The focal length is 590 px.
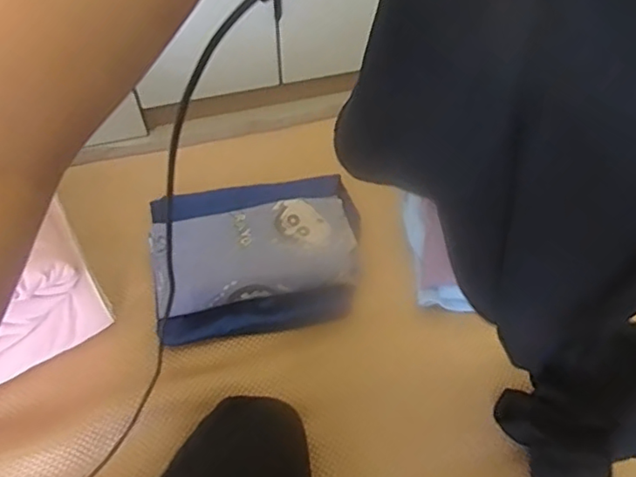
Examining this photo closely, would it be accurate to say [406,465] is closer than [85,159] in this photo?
Yes

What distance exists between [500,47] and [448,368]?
591 mm

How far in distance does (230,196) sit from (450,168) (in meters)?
0.590

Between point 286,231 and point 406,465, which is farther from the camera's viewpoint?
point 286,231

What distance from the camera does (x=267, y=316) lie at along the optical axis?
877mm

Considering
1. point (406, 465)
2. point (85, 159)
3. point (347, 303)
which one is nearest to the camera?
point (406, 465)

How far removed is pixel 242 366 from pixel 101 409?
18.7cm

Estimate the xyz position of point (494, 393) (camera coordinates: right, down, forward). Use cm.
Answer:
(24.6, 21.7, 81.2)

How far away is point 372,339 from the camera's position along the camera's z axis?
0.870 m

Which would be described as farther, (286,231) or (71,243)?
(286,231)

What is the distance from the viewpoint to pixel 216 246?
0.909 metres

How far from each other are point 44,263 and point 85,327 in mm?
148

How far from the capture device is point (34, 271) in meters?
0.731

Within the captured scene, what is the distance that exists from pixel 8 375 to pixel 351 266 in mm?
487

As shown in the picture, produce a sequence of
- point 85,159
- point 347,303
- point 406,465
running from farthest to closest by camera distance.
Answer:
point 85,159 > point 347,303 > point 406,465

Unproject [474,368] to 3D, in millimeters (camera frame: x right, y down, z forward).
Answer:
(224, 186, 836)

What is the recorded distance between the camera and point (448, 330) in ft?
2.843

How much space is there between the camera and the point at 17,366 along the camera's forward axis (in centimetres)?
80.3

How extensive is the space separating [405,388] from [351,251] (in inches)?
8.80

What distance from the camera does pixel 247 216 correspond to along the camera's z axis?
36.85 inches

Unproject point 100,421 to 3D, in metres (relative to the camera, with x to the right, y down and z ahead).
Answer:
(-0.281, 0.238, 0.790)

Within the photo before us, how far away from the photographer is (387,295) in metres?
0.894

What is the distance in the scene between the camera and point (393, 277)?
905 mm
